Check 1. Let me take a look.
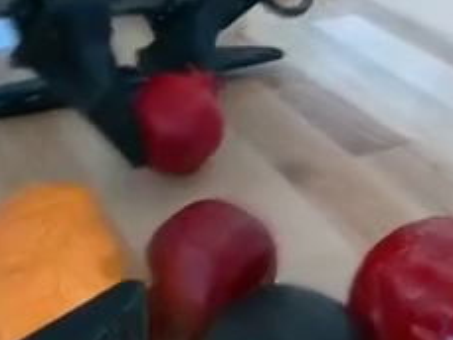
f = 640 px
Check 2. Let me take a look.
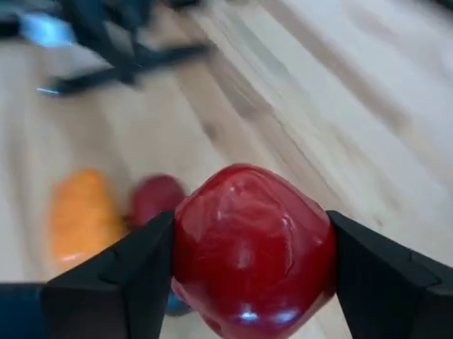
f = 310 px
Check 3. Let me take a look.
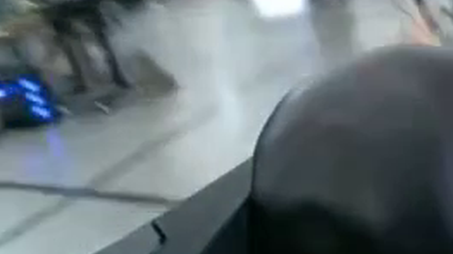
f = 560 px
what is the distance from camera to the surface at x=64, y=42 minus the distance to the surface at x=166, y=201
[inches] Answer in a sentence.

The surface at x=64, y=42 is farther from the camera than the surface at x=166, y=201 by 85.9 inches.

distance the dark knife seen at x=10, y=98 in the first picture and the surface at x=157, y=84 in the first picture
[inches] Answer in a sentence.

The distance from the dark knife seen at x=10, y=98 in the first picture to the surface at x=157, y=84 in the first picture is 4.4 inches.

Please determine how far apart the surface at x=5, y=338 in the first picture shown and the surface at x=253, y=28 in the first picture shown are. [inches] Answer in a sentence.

The surface at x=5, y=338 in the first picture shown and the surface at x=253, y=28 in the first picture shown sit about 14.4 inches from each other.

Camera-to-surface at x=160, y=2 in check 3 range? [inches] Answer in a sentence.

The image puts the surface at x=160, y=2 in check 3 at a depth of 244.9 inches.

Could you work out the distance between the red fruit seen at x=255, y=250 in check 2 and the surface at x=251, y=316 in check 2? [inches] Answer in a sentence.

Taking depth into account, the red fruit seen at x=255, y=250 in check 2 and the surface at x=251, y=316 in check 2 are 0.7 inches apart.

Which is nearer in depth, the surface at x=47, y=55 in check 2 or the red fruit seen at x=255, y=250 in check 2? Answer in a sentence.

The surface at x=47, y=55 in check 2 and the red fruit seen at x=255, y=250 in check 2 differ in depth, and the closer of them is the red fruit seen at x=255, y=250 in check 2.

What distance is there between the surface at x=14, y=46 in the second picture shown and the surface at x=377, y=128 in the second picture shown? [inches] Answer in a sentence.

The estimated distance from the surface at x=377, y=128 in the second picture shown to the surface at x=14, y=46 in the second picture shown is 18.1 inches.

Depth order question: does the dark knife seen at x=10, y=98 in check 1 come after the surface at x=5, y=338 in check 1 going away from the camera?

yes

